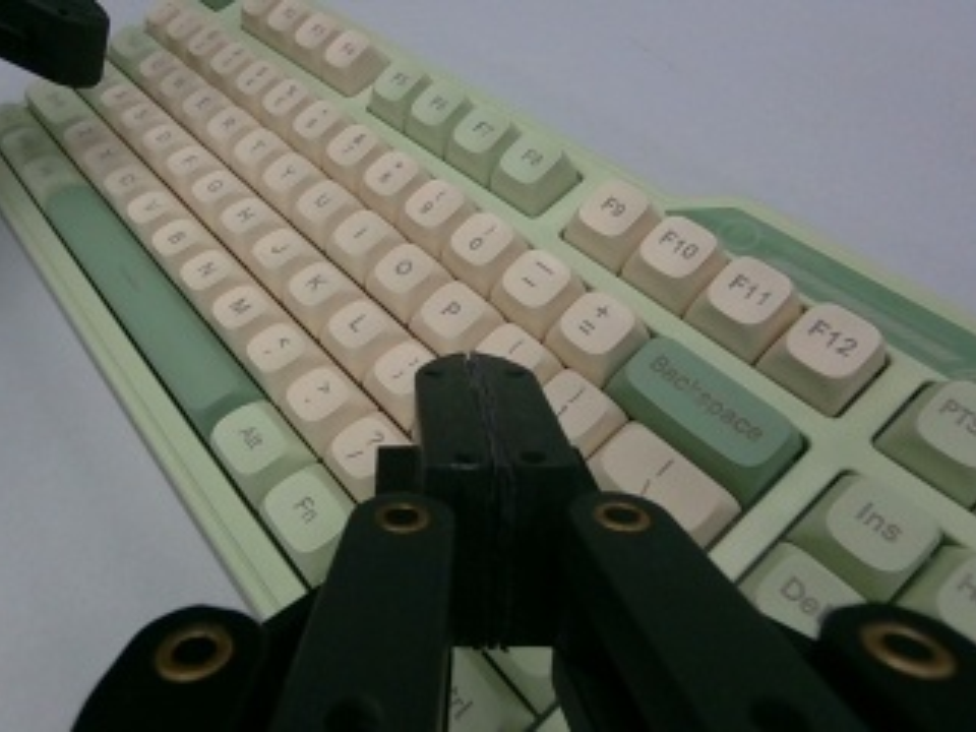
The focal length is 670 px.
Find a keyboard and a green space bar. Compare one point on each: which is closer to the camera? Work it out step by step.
Keyboard: at (300, 221), depth ≈ 19.2 cm
Green space bar: at (208, 382), depth ≈ 16.5 cm
Compare the depths: 16.5 < 19.2
Answer: green space bar
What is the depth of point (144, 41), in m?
0.261
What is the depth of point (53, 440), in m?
0.197
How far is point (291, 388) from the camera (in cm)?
15.7
